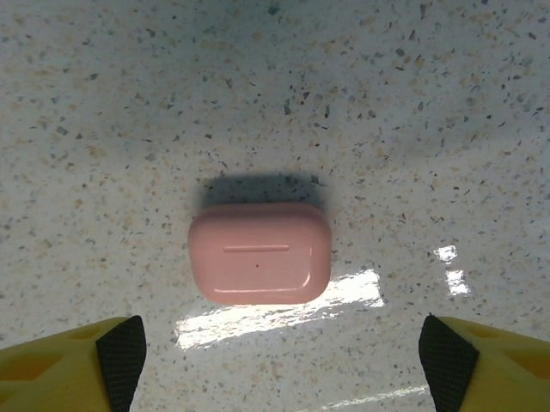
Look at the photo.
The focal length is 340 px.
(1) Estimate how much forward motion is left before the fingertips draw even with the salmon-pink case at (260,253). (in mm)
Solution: 44
